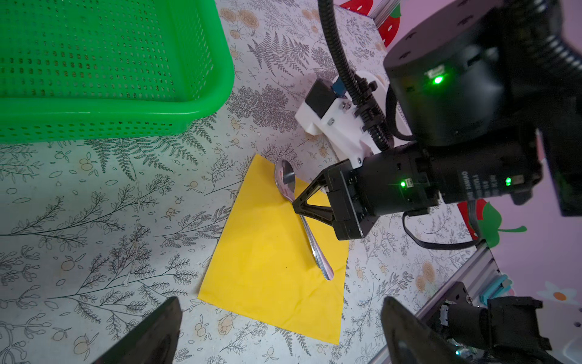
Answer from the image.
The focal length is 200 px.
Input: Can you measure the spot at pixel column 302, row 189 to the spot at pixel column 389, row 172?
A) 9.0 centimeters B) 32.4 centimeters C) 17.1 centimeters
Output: C)
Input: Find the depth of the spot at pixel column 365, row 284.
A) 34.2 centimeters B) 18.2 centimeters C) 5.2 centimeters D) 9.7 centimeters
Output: A)
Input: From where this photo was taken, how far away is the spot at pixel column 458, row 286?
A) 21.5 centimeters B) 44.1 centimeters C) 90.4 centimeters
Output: B)
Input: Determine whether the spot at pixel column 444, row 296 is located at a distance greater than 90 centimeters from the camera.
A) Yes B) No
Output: B)
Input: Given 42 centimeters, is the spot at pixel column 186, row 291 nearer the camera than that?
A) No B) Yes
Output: B)
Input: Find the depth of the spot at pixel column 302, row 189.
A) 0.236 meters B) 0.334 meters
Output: B)
